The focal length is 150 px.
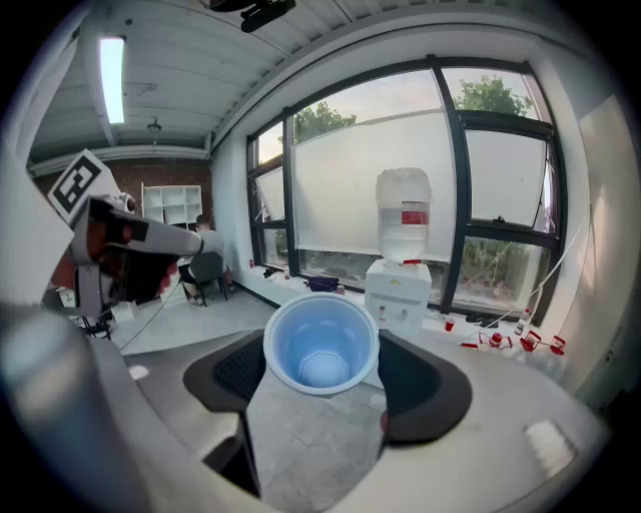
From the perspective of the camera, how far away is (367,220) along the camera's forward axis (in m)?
1.326

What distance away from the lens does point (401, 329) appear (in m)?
0.685

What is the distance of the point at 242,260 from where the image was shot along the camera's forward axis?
228.5 cm

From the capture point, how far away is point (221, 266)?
6.297 feet

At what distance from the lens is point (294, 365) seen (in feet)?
0.317

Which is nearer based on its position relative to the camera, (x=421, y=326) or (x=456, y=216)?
(x=421, y=326)

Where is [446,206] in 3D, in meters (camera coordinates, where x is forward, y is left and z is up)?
(0.914, -0.956, 0.376)

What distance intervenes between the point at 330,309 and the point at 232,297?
253.5 cm

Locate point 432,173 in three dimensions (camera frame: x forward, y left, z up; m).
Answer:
(0.916, -0.866, 0.636)

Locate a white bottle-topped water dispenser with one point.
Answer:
(399, 290)

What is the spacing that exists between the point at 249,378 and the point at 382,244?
74.0cm

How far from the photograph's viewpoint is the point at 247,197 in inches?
87.83

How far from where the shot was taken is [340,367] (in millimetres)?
98

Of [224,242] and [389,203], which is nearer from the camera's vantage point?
[389,203]

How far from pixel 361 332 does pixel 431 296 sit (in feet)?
4.791

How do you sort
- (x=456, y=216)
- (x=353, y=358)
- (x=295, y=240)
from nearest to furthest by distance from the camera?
(x=353, y=358), (x=456, y=216), (x=295, y=240)

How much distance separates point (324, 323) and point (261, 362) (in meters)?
0.049

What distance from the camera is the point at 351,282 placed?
1560 millimetres
